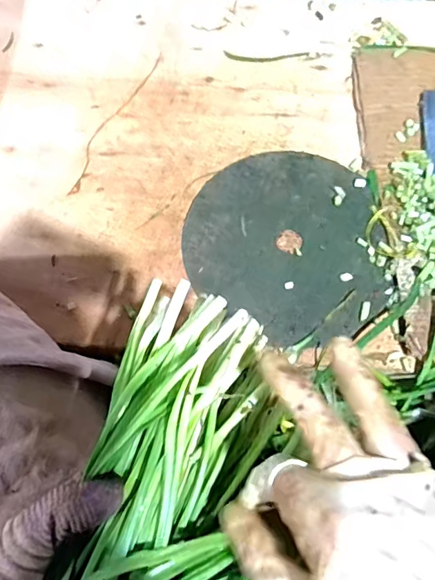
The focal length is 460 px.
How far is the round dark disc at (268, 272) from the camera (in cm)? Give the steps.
Opposite edges: (188, 280), (390, 281)
True span ~ 20.4 cm
Span in the image = sqrt((390 - 188)**2 + (281 - 280)**2) = 202 px
Distance from the camera = focal length * true span / span in the image = 460 * 20.4 / 202 = 46.5 cm
